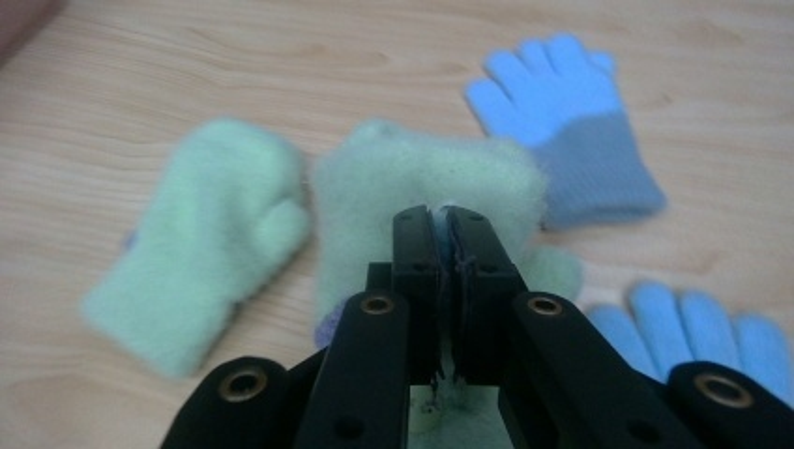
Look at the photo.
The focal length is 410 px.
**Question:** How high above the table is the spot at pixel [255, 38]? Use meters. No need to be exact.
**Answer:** 0.00 metres.

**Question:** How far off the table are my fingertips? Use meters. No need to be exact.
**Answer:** 0.07 metres.

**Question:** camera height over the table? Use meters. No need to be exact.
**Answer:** 0.17 metres.

